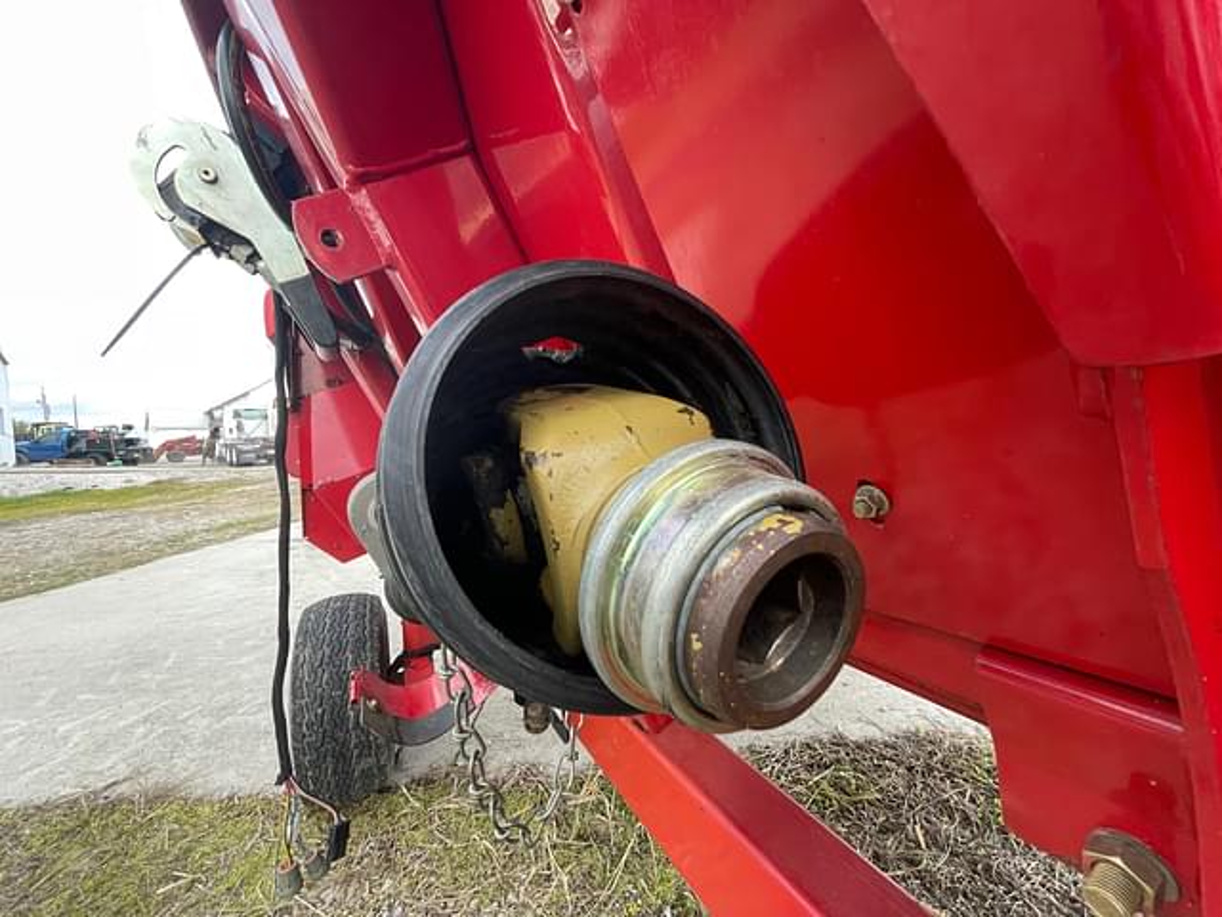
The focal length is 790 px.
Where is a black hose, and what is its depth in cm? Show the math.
Pixel: (283, 537)
Opposite edges: (279, 297), (283, 782)
Apparent size = sqrt((283 - 279)^2 + (782 - 297)^2) = 485 px
Real size ≈ 64.4 cm
Distance = focal length * real size / apparent size = 790 * 64.4 / 485 = 104.9 cm
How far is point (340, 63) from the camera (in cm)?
66.9
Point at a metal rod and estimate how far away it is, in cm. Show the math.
Pixel: (151, 297)
Opposite edges: (102, 354), (199, 245)
Apparent size = sqrt((199 - 102)^2 + (354 - 245)^2) = 146 px
Real size ≈ 17.7 cm
Distance = focal length * real size / apparent size = 790 * 17.7 / 146 = 95.8 cm
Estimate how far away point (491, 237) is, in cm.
78.9
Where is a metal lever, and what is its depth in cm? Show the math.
Pixel: (226, 214)
Opposite edges: (146, 127), (337, 342)
Apparent size = sqrt((337 - 146)^2 + (342 - 127)^2) = 288 px
Real size ≈ 32.9 cm
Distance = focal length * real size / apparent size = 790 * 32.9 / 288 = 90.2 cm
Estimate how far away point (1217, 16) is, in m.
0.349
